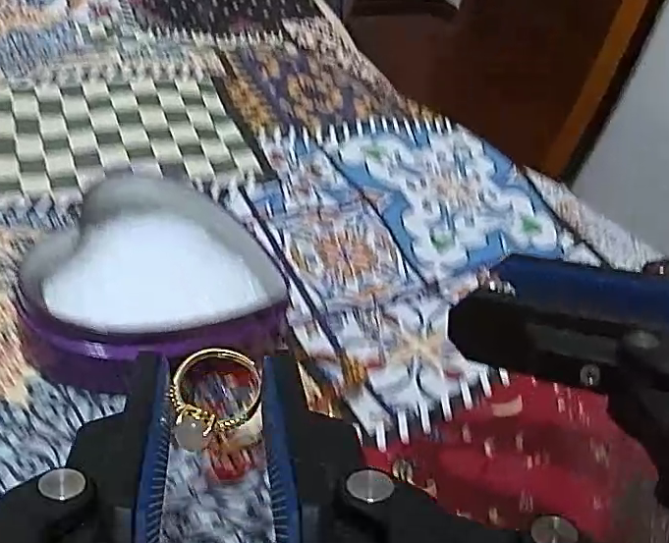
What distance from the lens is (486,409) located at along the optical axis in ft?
0.731

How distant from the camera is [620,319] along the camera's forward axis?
12.3 centimetres

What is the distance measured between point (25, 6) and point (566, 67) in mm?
1795

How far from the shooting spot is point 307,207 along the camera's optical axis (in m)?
0.320

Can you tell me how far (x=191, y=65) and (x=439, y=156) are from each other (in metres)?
0.176

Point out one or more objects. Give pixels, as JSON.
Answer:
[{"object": "gold ring", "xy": [213, 402]}]

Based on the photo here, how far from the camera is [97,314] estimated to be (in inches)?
8.06

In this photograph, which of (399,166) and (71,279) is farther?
(399,166)

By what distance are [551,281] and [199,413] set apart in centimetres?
12.2

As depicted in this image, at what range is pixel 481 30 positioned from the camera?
210.2cm

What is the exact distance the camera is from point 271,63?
16.65 inches

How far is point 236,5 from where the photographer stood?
2.147ft

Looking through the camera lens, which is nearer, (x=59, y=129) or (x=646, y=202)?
(x=59, y=129)

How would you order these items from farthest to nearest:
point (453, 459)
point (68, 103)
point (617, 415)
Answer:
point (68, 103) → point (453, 459) → point (617, 415)

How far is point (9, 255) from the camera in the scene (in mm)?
233

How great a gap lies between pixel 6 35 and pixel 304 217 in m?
0.329

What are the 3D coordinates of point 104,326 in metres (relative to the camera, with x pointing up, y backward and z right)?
(-0.019, -0.188, -0.075)

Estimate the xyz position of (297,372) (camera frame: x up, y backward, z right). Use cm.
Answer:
(-2.0, -11.7, -0.7)
